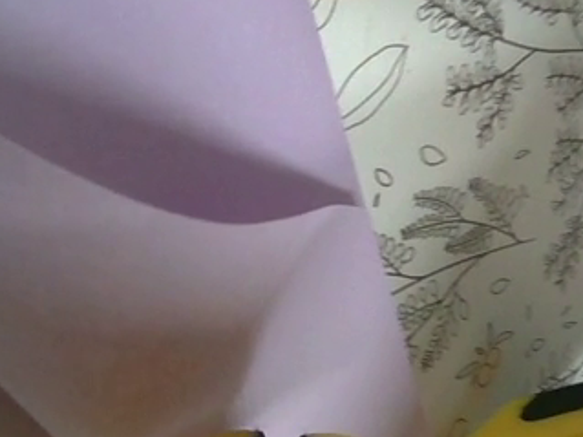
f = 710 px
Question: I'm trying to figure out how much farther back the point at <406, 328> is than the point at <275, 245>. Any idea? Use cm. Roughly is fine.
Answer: 2 centimetres

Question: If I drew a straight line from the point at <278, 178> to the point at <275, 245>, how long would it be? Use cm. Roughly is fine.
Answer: 1 centimetre

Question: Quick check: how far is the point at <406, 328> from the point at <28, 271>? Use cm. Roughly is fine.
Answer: 7 centimetres

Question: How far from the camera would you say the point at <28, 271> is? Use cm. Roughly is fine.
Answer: 8 centimetres

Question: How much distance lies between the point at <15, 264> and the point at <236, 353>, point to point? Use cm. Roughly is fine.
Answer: 4 centimetres

